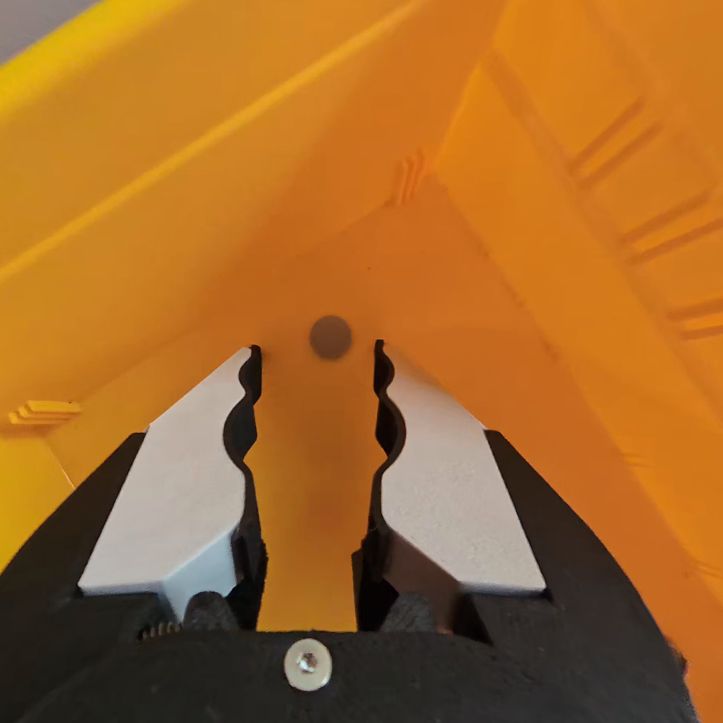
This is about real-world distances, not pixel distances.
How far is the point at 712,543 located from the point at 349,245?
0.164 meters

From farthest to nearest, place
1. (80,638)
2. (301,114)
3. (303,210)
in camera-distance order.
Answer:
(303,210), (301,114), (80,638)

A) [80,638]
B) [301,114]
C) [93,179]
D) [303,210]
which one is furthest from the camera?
[303,210]

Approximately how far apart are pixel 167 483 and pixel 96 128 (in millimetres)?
65

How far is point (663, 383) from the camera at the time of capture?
0.129 meters

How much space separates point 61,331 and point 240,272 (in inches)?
2.29

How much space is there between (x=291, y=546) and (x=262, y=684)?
0.109 metres

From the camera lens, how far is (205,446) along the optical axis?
0.279 ft

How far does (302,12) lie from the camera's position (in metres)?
0.075

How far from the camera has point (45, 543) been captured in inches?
2.45

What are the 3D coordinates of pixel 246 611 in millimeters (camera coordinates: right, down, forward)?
(-44, 95, 144)

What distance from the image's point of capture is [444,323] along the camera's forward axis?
0.160 metres

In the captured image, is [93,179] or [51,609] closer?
[51,609]

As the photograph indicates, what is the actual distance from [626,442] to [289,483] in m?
0.125

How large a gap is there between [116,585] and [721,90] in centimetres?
13.4

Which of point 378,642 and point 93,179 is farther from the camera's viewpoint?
point 93,179

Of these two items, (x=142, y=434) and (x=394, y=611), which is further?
(x=142, y=434)

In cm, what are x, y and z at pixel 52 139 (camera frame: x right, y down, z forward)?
(-5.1, -3.7, 6.4)

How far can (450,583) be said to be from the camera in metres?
0.063

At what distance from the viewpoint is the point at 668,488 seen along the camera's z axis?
152 mm

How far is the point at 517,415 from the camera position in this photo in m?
0.159

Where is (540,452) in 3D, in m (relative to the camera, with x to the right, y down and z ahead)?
(0.066, 0.035, 0.159)

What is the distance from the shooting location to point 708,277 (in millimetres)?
103
